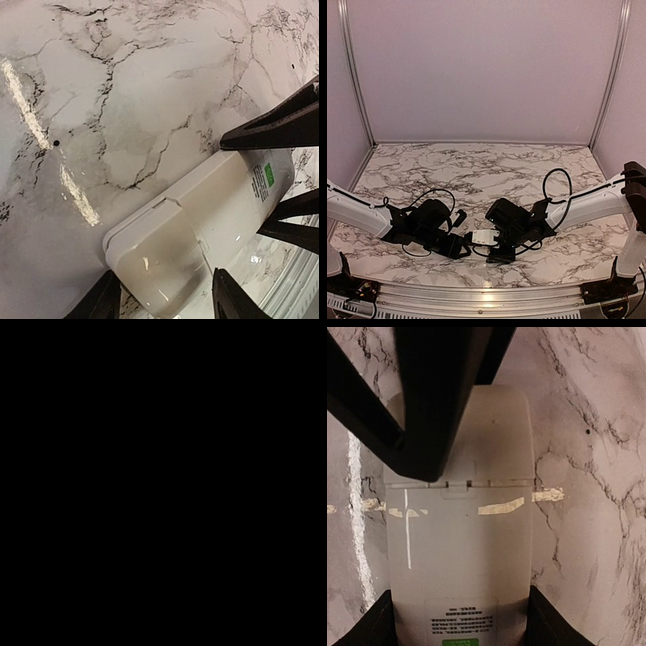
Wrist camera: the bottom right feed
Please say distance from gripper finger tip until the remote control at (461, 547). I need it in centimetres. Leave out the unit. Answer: 3.3
